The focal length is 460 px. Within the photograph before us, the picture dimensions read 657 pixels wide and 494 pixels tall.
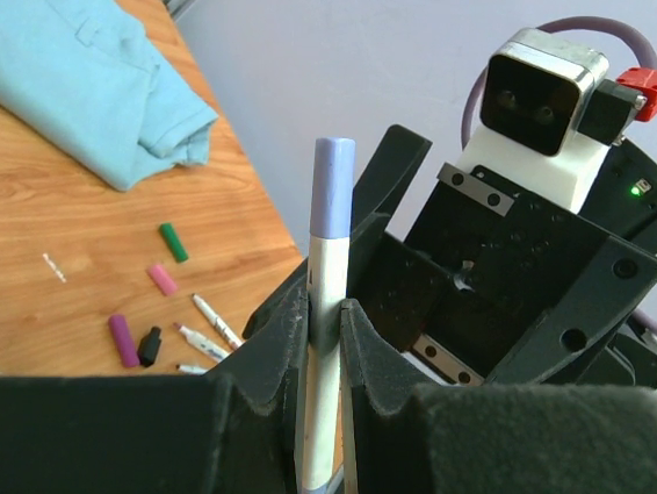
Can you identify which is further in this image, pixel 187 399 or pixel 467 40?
pixel 467 40

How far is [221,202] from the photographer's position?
572 mm

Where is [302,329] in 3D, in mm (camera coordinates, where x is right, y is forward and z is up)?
(-7, 112, -20)

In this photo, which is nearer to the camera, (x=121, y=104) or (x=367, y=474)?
(x=367, y=474)

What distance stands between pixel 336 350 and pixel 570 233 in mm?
111

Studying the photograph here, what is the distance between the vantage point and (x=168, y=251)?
0.450 metres

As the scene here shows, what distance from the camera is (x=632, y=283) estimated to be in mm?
162

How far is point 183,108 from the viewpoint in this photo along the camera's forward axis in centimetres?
54.1

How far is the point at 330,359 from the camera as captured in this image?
14.5 centimetres

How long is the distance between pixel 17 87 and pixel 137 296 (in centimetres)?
19.3

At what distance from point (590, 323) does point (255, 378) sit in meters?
0.134

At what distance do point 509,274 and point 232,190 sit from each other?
0.471 meters

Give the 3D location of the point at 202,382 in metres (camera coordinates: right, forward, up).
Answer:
(-0.010, 0.038, -0.011)

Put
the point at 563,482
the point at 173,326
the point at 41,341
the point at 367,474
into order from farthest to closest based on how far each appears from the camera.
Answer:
1. the point at 173,326
2. the point at 41,341
3. the point at 367,474
4. the point at 563,482

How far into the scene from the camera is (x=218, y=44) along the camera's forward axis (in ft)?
2.465

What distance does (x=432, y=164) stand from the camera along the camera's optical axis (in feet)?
2.133

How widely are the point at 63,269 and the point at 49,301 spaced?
32mm

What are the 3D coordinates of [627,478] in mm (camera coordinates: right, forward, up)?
(20, 30, -15)

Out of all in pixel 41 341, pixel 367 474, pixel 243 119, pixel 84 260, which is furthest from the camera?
pixel 243 119

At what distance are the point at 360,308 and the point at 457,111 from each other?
56.7 cm

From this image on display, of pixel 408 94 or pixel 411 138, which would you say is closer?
pixel 411 138

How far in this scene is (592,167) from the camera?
19.8cm

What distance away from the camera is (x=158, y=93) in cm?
51.5
